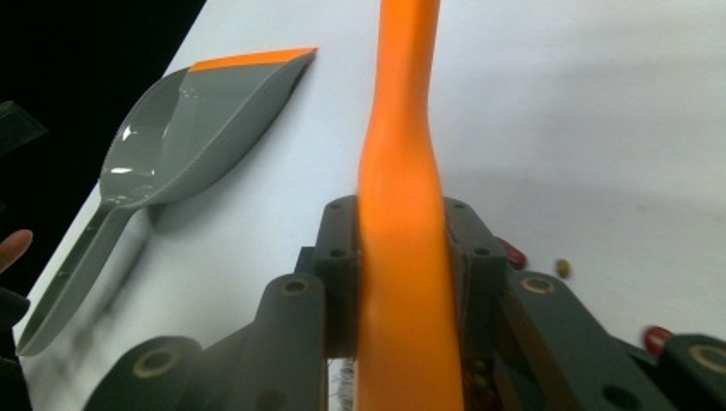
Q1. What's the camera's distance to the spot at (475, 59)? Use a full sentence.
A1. In camera coordinates, the spot at (475, 59) has a depth of 167 millimetres.

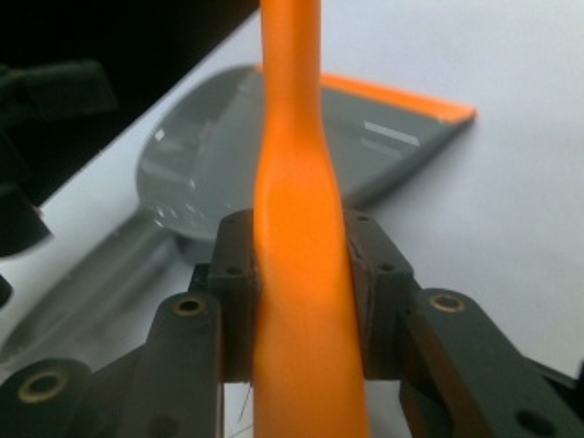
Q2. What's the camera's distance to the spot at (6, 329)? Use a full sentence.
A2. In camera coordinates, the spot at (6, 329) has a depth of 252 millimetres.

